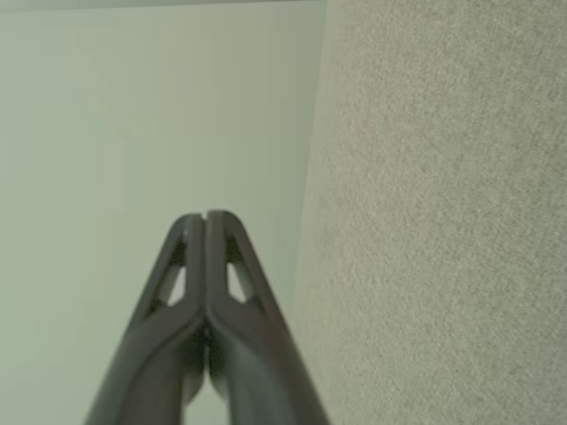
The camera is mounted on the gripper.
(1) which one is more distant the spot at pixel column 560, row 262 or the spot at pixel column 362, row 396
Reply in plain English.
Solution: The spot at pixel column 362, row 396 is farther.
(2) distance camera the spot at pixel column 373, row 232
Reply in plain English.
Solution: It's roughly 0.347 metres from the lens.
(3) What's the camera depth reading for the spot at pixel column 327, row 191? Reply in plain English.
Solution: The spot at pixel column 327, row 191 sits about 0.437 metres away.
(4) Please tell me whether the spot at pixel column 418, row 265 or the spot at pixel column 22, row 286 is farther from the camera. Reply in plain English.
Solution: I'd go with the spot at pixel column 22, row 286.
